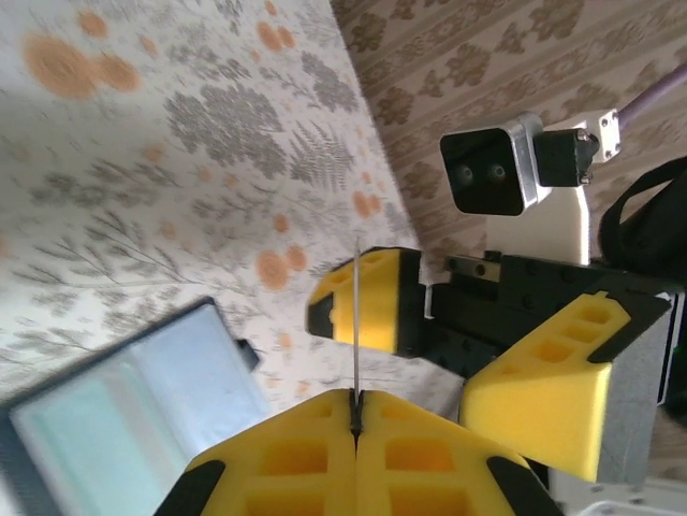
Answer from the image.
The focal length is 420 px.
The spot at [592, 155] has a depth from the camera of 17.6 centimetres.
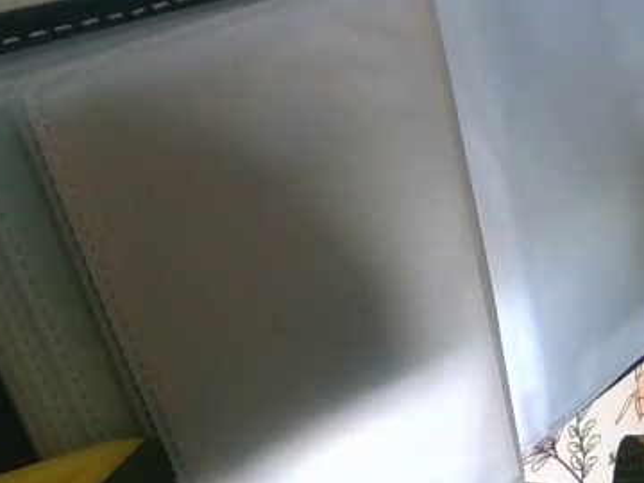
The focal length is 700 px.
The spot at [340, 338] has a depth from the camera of 10.6 centimetres.
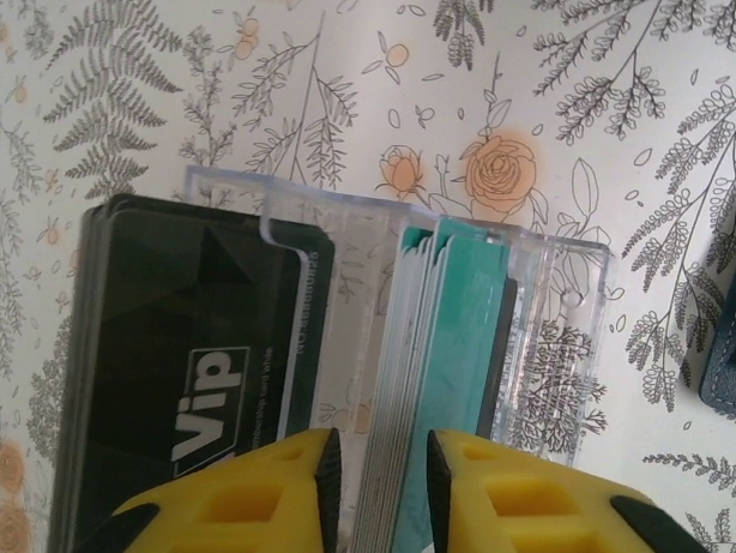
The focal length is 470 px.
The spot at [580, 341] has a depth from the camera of 16.6 centimetres.
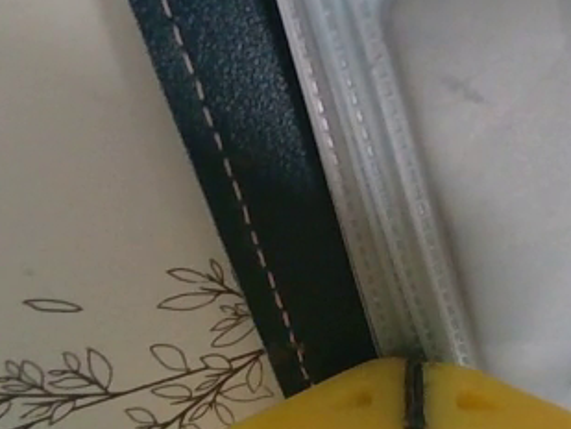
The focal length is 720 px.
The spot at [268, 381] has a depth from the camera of 9.6 centimetres.
